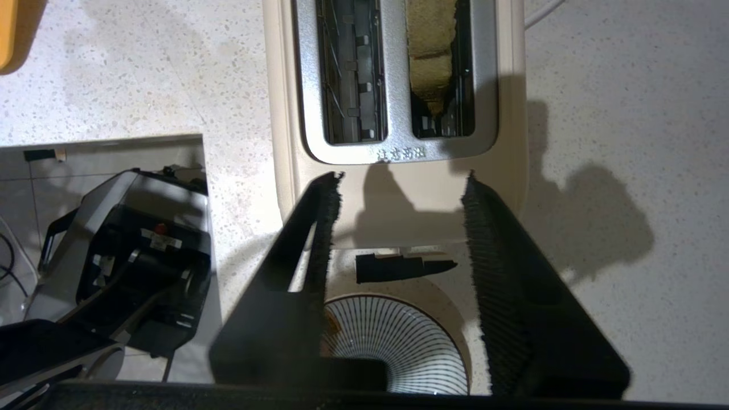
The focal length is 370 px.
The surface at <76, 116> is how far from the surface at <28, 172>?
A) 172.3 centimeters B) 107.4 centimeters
B)

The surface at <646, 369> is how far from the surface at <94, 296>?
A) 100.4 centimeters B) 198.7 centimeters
A)

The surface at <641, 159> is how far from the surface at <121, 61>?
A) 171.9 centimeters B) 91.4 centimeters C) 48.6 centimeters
C)

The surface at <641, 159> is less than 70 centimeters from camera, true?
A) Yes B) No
A)

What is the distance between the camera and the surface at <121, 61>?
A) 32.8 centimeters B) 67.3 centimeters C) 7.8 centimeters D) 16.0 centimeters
A)

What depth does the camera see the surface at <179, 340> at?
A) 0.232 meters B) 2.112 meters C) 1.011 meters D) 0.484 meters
C)

